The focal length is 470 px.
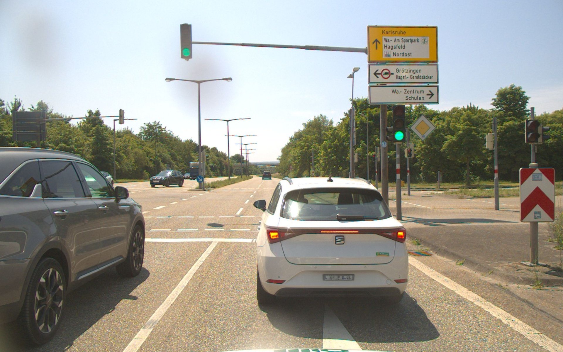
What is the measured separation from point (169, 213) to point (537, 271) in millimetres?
13419

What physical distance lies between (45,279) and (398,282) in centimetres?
330

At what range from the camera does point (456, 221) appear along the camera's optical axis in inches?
564

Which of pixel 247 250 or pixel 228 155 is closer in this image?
pixel 247 250

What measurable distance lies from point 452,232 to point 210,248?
18.0ft

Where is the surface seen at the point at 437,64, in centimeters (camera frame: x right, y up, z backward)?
(549, 373, -1709)

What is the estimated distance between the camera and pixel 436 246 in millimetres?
9308

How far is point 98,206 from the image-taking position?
217 inches

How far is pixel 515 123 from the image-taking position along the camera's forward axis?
5316 cm

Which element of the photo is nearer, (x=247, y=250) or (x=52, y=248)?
(x=52, y=248)

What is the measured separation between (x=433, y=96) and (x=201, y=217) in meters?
9.23

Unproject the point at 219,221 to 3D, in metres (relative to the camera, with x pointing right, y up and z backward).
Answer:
(-2.06, -1.44, -14.63)

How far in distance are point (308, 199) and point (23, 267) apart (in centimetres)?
288

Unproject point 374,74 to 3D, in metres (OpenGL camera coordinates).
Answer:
(3.16, 3.36, -16.97)

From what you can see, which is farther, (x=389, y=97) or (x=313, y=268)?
(x=389, y=97)

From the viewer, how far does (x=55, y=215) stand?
4.40 m

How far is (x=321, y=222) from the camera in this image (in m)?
4.82

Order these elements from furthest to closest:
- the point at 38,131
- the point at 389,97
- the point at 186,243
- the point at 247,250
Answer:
the point at 38,131 → the point at 389,97 → the point at 186,243 → the point at 247,250

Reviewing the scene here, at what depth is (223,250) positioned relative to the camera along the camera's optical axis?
9.33 m

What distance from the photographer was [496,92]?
57.8 m

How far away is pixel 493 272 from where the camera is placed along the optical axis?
692 centimetres

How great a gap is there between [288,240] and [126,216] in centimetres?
260

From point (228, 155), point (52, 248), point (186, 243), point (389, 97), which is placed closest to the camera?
point (52, 248)
